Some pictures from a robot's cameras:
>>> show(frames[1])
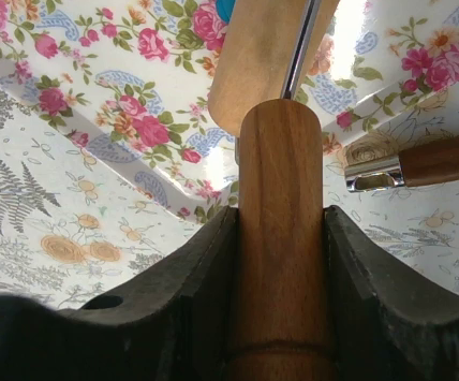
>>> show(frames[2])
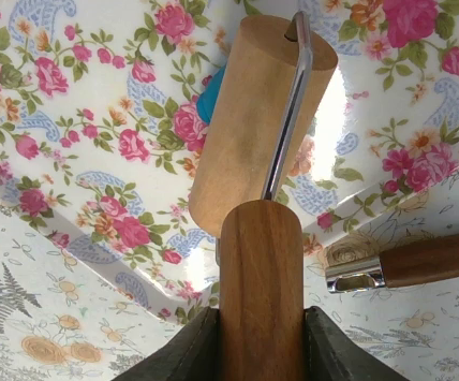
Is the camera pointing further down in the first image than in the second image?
Yes
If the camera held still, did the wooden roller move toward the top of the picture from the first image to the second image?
No
